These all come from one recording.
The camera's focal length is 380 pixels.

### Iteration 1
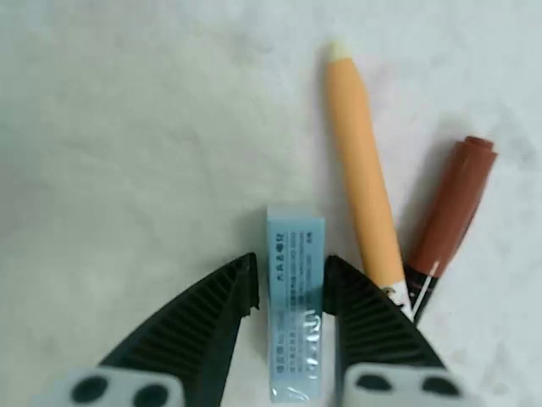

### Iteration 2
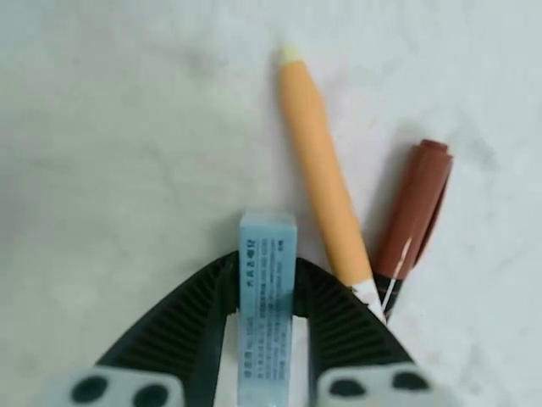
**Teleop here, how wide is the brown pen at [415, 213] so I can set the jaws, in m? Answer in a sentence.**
The width of the brown pen at [415, 213] is 0.016 meters.

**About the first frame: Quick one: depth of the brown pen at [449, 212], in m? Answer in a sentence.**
The brown pen at [449, 212] is at a depth of 0.129 meters.

